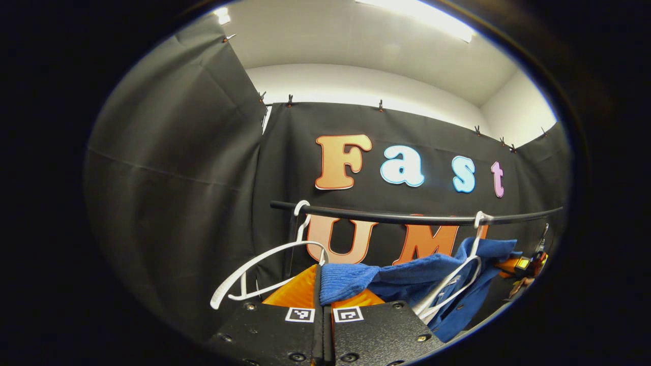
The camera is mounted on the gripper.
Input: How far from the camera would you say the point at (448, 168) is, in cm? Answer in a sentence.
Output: Measured from the camera, the point at (448, 168) is 69.2 cm away.
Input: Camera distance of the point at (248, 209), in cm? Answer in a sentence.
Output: From where the picture was taken, the point at (248, 209) is about 70.4 cm away.
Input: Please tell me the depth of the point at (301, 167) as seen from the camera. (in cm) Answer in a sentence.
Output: Relative to the camera, the point at (301, 167) sits at a depth of 80.1 cm.
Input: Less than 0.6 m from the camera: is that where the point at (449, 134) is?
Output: nope
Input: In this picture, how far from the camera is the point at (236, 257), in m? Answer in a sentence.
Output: In camera coordinates, the point at (236, 257) has a depth of 0.610 m.
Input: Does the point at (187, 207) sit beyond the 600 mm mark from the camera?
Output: nope
